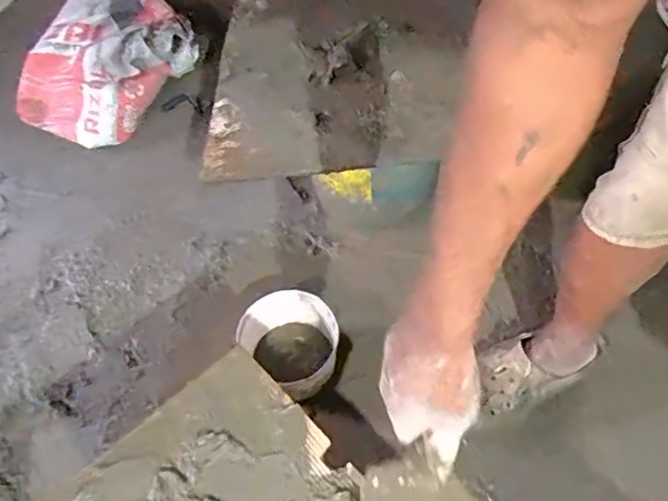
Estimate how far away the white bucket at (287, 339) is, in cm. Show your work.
Endpoints: (255, 301), (330, 377)
Physical size ≈ 18.1 cm
Size in pixels = √((330 - 255)² + (377 - 301)²) = 107 px
Focal length ≈ 560 px
Distance from the camera = focal length · physical size / size in pixels = 560 · 18.1 / 107 = 94.7 cm
